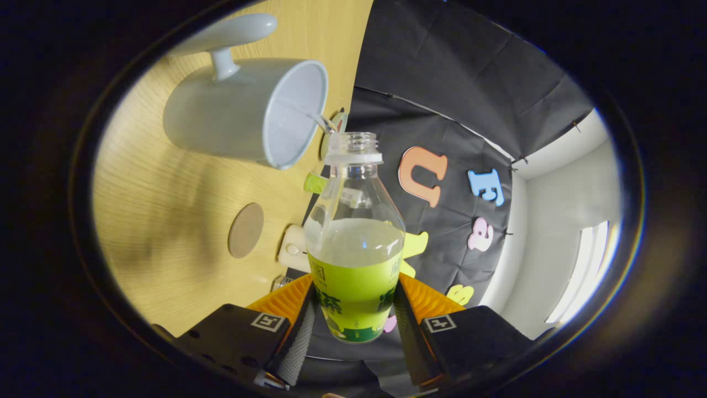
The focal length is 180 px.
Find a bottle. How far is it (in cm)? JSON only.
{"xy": [354, 227], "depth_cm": 8.8}
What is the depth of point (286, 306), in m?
0.082
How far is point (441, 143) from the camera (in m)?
0.907
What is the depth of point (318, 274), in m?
0.095
